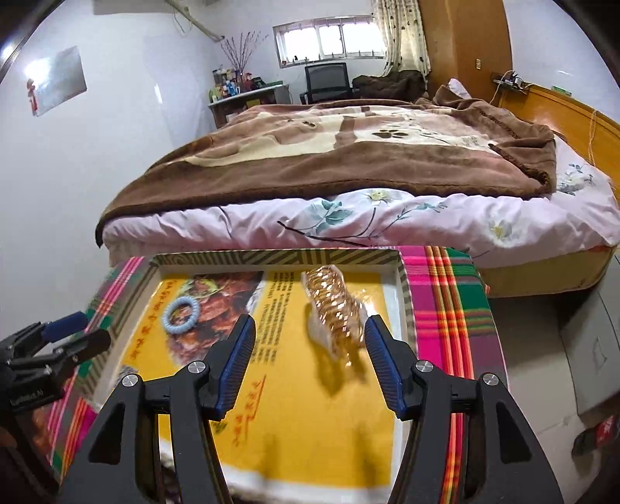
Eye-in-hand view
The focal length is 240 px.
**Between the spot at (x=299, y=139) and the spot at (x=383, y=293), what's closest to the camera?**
The spot at (x=383, y=293).

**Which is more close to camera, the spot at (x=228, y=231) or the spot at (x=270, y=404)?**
The spot at (x=270, y=404).

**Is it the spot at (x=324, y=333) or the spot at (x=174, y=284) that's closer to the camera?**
The spot at (x=324, y=333).

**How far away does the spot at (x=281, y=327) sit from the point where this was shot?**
Approx. 8.7 in.

